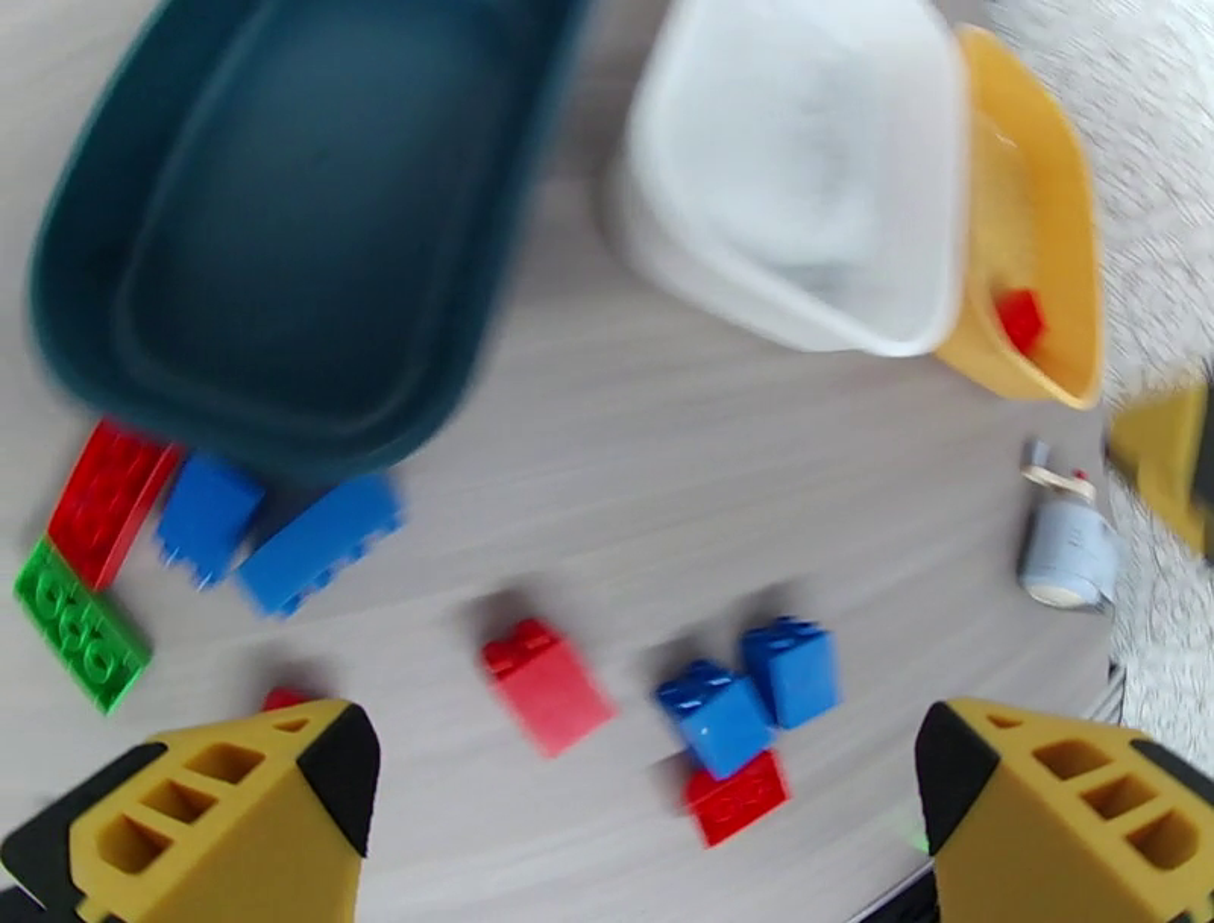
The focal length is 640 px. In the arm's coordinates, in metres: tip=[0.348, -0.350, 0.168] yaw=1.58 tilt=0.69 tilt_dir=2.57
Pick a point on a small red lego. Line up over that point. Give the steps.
Small red lego: pixel (540, 677)
Where the gripper would land: (457, 608)
Error right in the image ≈ 0.024 m
Error up in the image ≈ -0.020 m
Image right, in the arm's axes = (cos(yaw), sin(yaw)) = (cos(1.58), sin(1.58)) = (-0.009, 1.000)
Image up, in the arm's axes = (-sin(yaw), cos(yaw)) = (-1.000, -0.009)
Move = error right · image right + error up · image up = 0.024 · (-0.009, 1.000) + (-0.020) · (-1.000, -0.009) = (0.020, 0.024) m
New position = tip + move = (0.348, -0.350) + (0.020, 0.024) = (0.368, -0.326) m
Length of the move = √(0.020² + 0.024²) = 0.031 m
Lined up already (within 0.02 m)? 0.031 ≥ 0.02, so no
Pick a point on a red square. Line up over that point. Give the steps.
Red square: pixel (727, 805)
Where the gripper would land: (457, 608)
Error right in the image ≈ 0.114 m
Error up in the image ≈ -0.098 m
Image right, in the arm's axes = (cos(yaw), sin(yaw)) = (cos(1.58), sin(1.58)) = (-0.009, 1.000)
Image up, in the arm's axes = (-sin(yaw), cos(yaw)) = (-1.000, -0.009)
Move = error right · image right + error up · image up = 0.114 · (-0.009, 1.000) + (-0.098) · (-1.000, -0.009) = (0.097, 0.115) m
New position = tip + move = (0.348, -0.350) + (0.097, 0.115) = (0.445, -0.235) m
Length of the move = √(0.097² + 0.115²) = 0.150 m
Lined up already (within 0.02 m)? 0.150 ≥ 0.02, so no
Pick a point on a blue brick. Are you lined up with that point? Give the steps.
Blue brick: pixel (713, 706)
Where the gripper would land: (457, 608)
Error right in the image ≈ 0.096 m
Error up in the image ≈ -0.041 m
Image right, in the arm's axes = (cos(yaw), sin(yaw)) = (cos(1.58), sin(1.58)) = (-0.009, 1.000)
Image up, in the arm's axes = (-sin(yaw), cos(yaw)) = (-1.000, -0.009)
Move = error right · image right + error up · image up = 0.096 · (-0.009, 1.000) + (-0.041) · (-1.000, -0.009) = (0.040, 0.096) m
New position = tip + move = (0.348, -0.350) + (0.040, 0.096) = (0.388, -0.254) m
Length of the move = √(0.040² + 0.096²) = 0.104 m
Lined up (within 0.02 m)? 0.104 ≥ 0.02, so no
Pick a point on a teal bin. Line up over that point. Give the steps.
Teal bin: pixel (279, 228)
Where the gripper would land: (457, 608)
Error right in the image ≈ -0.079 m
Error up in the image ≈ 0.143 m
Image right, in the arm's axes = (cos(yaw), sin(yaw)) = (cos(1.58), sin(1.58)) = (-0.009, 1.000)
Image up, in the arm's axes = (-sin(yaw), cos(yaw)) = (-1.000, -0.009)
Move = error right · image right + error up · image up = -0.079 · (-0.009, 1.000) + 0.143 · (-1.000, -0.009) = (-0.142, -0.080) m
New position = tip + move = (0.348, -0.350) + (-0.142, -0.080) = (0.206, -0.430) m
Length of the move = √((-0.142)² + (-0.080)²) = 0.163 m
Lined up already (within 0.02 m)? 0.163 ≥ 0.02, so no
